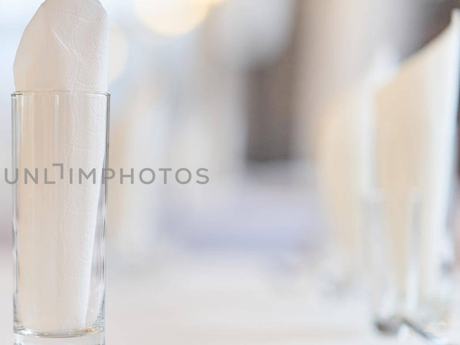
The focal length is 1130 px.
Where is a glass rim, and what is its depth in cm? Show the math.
Location: (59, 92)
Endpoints: (11, 92), (109, 93)
Span in pixels = √((109 − 11)² + (93 − 92)²) = 98 px
Real span ≈ 5.7 cm
Distance from the camera = focal length × real span ÷ span in pixels = 1130 × 5.7 ÷ 98 = 65.7 cm
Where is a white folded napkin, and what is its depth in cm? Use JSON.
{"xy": [68, 144], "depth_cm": 64.6}
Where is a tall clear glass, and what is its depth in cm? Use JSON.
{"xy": [58, 227], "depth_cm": 64.8}
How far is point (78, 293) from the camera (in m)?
0.649
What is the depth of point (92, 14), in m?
0.656
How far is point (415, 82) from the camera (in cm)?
81.1
